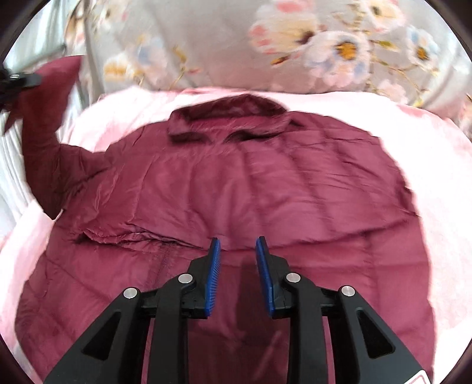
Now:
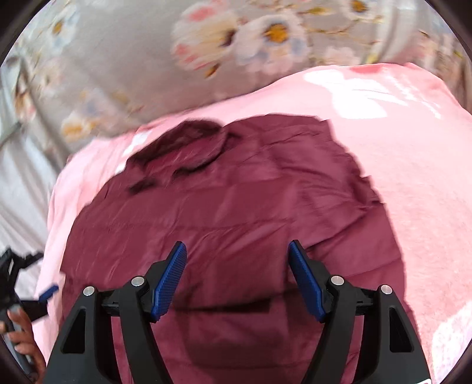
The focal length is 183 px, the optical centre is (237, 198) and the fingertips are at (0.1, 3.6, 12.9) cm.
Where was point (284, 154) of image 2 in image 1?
[348, 150]
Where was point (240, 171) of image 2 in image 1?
[304, 151]
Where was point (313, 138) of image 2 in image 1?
[372, 146]
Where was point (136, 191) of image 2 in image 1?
[178, 141]
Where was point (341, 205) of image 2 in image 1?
[390, 205]
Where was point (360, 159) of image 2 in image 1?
[406, 175]
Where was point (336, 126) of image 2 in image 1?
[384, 147]
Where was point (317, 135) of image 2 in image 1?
[375, 145]
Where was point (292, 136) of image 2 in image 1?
[355, 139]
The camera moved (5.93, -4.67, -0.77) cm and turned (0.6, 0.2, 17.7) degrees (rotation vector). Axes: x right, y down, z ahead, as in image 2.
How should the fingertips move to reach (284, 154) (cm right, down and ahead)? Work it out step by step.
Same point in image 1: (348, 150)
Lens distortion: too large to triangulate
Depth by eye ≈ 20.2 cm
Right of the camera ≈ 5.5 cm
Down from the camera ≈ -5.1 cm
Offset = (right, down, depth) - fingertips = (5.5, -5.1, 20.2) - (0.1, 3.6, 12.9) = (5.4, -8.7, 7.3) cm
Would the fingertips close on that exact spot? no
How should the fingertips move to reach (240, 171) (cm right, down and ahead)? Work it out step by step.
Same point in image 1: (304, 151)
Lens distortion: too large to triangulate
Depth by eye ≈ 21.7 cm
Right of the camera = (x - centre x) · depth / focal length = (240 - 237) · 21.7 / 183 = 0.4 cm
Down from the camera = (y - centre y) · depth / focal length = (171 - 198) · 21.7 / 183 = -3.2 cm
Offset = (right, down, depth) - fingertips = (0.4, -3.2, 21.7) - (0.1, 3.6, 12.9) = (0.3, -6.8, 8.8) cm
Would the fingertips close on that exact spot? no
